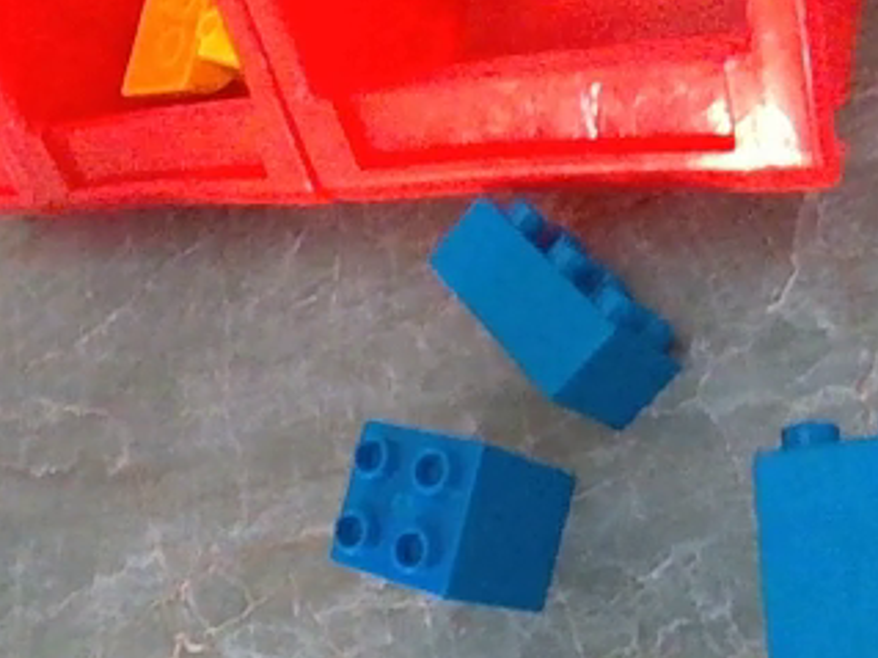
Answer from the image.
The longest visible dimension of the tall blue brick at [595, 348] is 2.2 inches.
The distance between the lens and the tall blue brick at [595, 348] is 8.2 inches.
